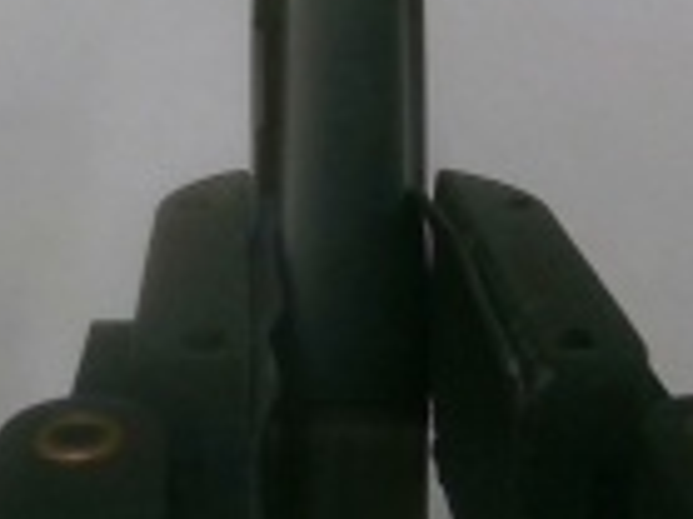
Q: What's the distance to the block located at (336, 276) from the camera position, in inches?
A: around 3.7 in
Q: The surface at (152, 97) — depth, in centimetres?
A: around 19.4 cm
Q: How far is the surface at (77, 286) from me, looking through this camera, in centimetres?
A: around 17.5 cm
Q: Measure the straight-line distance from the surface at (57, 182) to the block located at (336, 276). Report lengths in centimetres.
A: around 10.3 cm
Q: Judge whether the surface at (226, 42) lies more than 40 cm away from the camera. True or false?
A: false
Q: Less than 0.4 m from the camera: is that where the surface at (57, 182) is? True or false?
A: true
